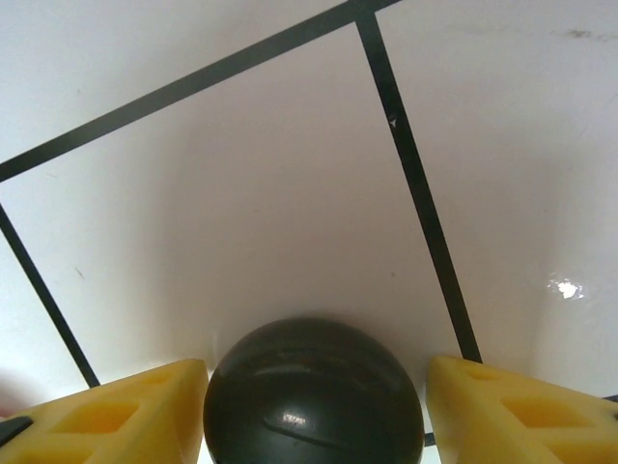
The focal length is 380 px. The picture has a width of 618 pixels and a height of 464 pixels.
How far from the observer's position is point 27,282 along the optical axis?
0.101 m

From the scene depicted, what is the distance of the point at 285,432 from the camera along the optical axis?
0.078m

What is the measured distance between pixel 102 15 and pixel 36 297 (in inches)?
2.87

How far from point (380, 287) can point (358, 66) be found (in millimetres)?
48

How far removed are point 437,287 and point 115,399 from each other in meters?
0.069

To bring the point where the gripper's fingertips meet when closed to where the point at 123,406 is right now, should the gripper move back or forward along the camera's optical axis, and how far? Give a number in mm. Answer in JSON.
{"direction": "back", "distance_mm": 23}

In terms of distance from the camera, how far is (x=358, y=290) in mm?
88

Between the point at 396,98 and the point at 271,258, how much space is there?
0.044 metres

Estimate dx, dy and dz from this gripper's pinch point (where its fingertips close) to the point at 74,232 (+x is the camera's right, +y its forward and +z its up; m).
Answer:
(-0.061, 0.002, 0.035)

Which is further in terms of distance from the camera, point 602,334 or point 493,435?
point 602,334

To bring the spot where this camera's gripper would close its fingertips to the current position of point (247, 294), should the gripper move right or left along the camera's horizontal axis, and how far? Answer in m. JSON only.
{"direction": "left", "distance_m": 0.017}

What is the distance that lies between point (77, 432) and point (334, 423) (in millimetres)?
47

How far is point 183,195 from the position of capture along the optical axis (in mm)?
88

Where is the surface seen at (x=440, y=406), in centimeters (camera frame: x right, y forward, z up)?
(2.9, 8.4, -3.8)

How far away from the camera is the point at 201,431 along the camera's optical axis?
88mm

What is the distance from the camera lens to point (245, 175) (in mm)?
85

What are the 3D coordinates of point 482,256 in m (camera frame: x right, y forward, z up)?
(0.038, 0.082, -0.004)

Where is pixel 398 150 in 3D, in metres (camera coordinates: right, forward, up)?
(0.019, 0.080, 0.018)

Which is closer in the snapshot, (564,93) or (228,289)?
(564,93)

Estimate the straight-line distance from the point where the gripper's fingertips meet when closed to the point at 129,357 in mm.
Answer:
51

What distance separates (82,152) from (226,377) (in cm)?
6.2

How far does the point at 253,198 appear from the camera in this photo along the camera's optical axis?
8.6 centimetres

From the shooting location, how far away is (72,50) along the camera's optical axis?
8.3 centimetres

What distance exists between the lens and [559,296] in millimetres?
82
